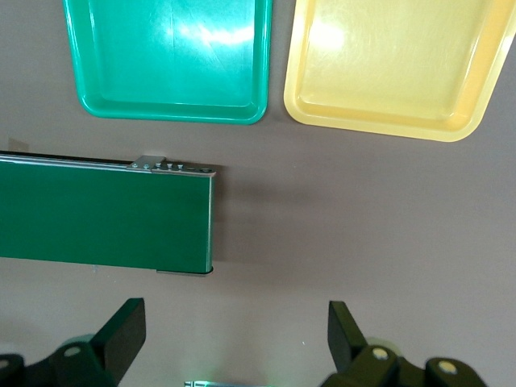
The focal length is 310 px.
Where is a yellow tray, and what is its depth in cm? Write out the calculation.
Pixel: (397, 68)
Endpoints: (287, 70), (500, 70)
Span in pixels = 500 − 287 = 213 px
True span ≈ 26.5 cm
Distance = focal length × true span / span in pixels = 310 × 26.5 / 213 = 38.6 cm
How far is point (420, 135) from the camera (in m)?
0.420
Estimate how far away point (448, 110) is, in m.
0.429
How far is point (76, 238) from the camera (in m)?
0.437
